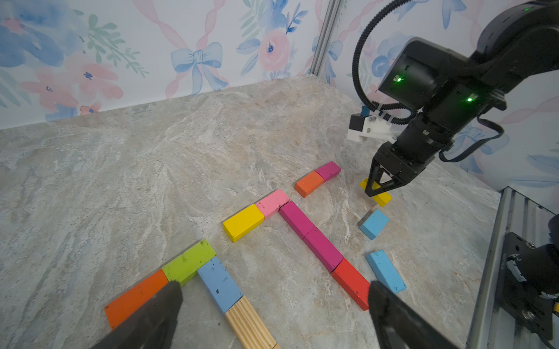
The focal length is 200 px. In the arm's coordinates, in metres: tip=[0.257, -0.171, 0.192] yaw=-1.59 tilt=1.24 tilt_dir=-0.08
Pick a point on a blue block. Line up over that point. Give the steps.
Blue block: at (224, 290)
Where the gripper would land: (249, 338)
Gap right in the picture ≈ -0.035 m
Gap up in the picture ≈ 0.044 m
Picture right, in the arm's axes = (cos(yaw), sin(yaw)) = (cos(-1.59), sin(-1.59)) = (-0.019, -1.000)
Picture up, in the arm's axes = (-sin(yaw), cos(yaw)) = (1.000, -0.019)
Move = gap right × picture right + gap up × picture up = -0.035 × (-0.019, -1.000) + 0.044 × (1.000, -0.019) = (0.045, 0.034) m
Goal = tip + move = (0.257, -0.171) + (0.045, 0.034) = (0.302, -0.137) m
Distance to move = √(0.045² + 0.034²) = 0.056 m
Already lined up (within 0.02 m)? 0.056 ≥ 0.02, so no
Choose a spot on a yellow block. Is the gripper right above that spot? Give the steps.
Yellow block: at (245, 221)
Where the gripper would land: (249, 338)
Gap right in the picture ≈ -0.019 m
Gap up in the picture ≈ 0.138 m
Picture right, in the arm's axes = (cos(yaw), sin(yaw)) = (cos(-1.59), sin(-1.59)) = (-0.019, -1.000)
Picture up, in the arm's axes = (-sin(yaw), cos(yaw)) = (1.000, -0.019)
Move = gap right × picture right + gap up × picture up = -0.019 × (-0.019, -1.000) + 0.138 × (1.000, -0.019) = (0.138, 0.016) m
Goal = tip + move = (0.257, -0.171) + (0.138, 0.016) = (0.395, -0.155) m
Distance to move = √(0.138² + 0.016²) = 0.139 m
Lined up (within 0.02 m)? 0.139 ≥ 0.02, so no
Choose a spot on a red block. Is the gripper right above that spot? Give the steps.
Red block: at (350, 279)
Where the gripper would land: (249, 338)
Gap right in the picture ≈ 0.138 m
Gap up in the picture ≈ 0.065 m
Picture right, in the arm's axes = (cos(yaw), sin(yaw)) = (cos(-1.59), sin(-1.59)) = (-0.019, -1.000)
Picture up, in the arm's axes = (-sin(yaw), cos(yaw)) = (1.000, -0.019)
Move = gap right × picture right + gap up × picture up = 0.138 × (-0.019, -1.000) + 0.065 × (1.000, -0.019) = (0.062, -0.139) m
Goal = tip + move = (0.257, -0.171) + (0.062, -0.139) = (0.319, -0.310) m
Distance to move = √(0.062² + (-0.139)²) = 0.152 m
Lined up (within 0.02 m)? 0.152 ≥ 0.02, so no
